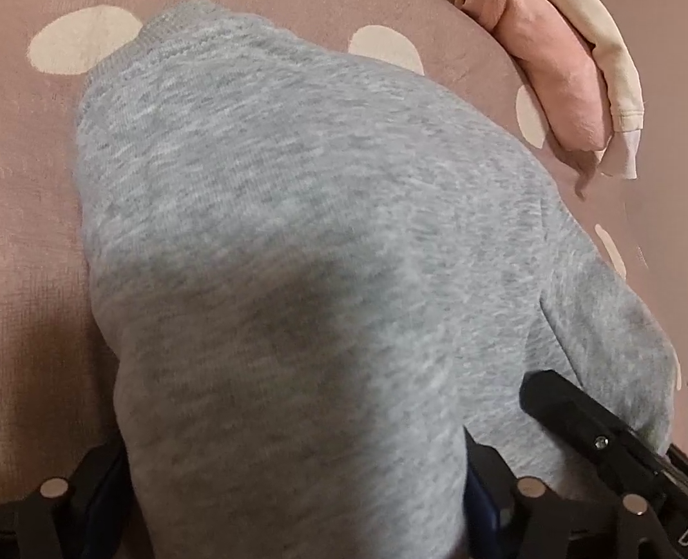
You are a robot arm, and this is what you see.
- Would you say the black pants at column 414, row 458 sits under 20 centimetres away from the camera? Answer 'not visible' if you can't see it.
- not visible
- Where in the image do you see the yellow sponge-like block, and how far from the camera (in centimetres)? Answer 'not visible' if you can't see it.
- not visible
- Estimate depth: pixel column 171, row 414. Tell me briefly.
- 6.5 centimetres.
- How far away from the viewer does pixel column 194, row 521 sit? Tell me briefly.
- Around 6.0 centimetres.
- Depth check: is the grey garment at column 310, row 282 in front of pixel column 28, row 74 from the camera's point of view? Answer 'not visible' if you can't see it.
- yes
